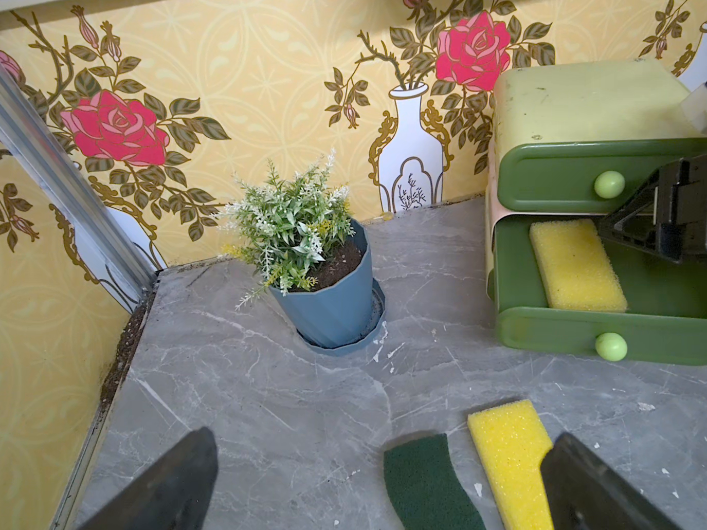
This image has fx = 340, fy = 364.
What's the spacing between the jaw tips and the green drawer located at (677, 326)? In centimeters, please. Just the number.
28.0
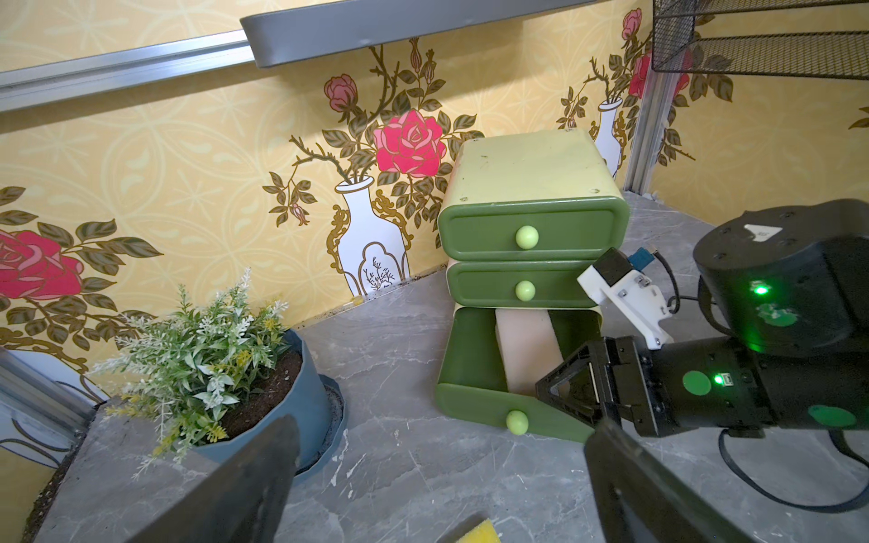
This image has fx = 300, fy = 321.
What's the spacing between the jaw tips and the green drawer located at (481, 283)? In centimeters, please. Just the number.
26.9
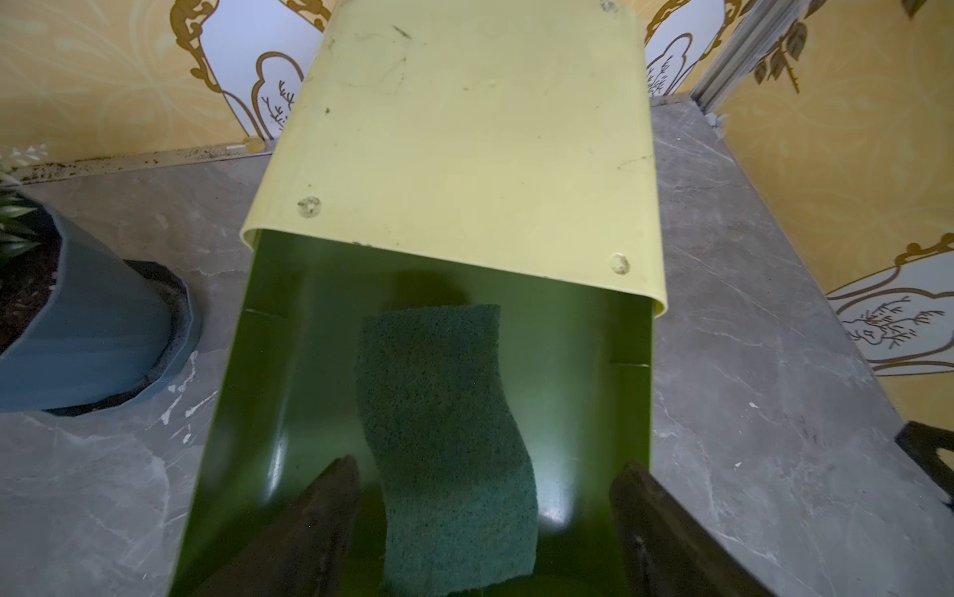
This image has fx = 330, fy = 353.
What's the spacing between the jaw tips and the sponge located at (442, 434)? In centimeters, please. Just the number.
5.5
